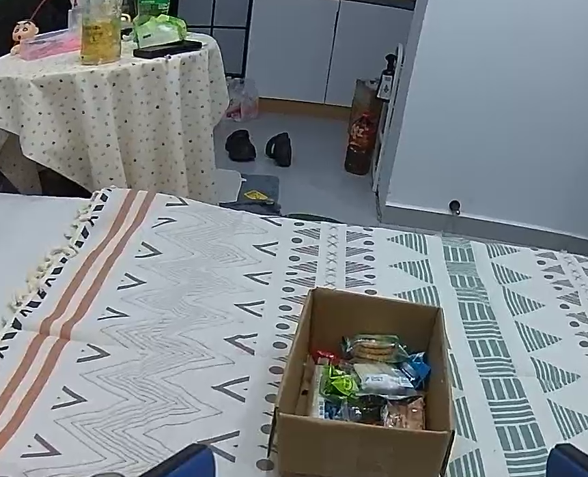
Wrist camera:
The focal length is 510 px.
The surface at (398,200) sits 188.3 cm from the camera.
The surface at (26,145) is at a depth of 90.2 cm.
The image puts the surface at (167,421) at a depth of 50.4 cm.
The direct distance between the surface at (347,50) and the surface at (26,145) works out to 218.7 cm.
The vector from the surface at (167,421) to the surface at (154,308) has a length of 21.2 cm.
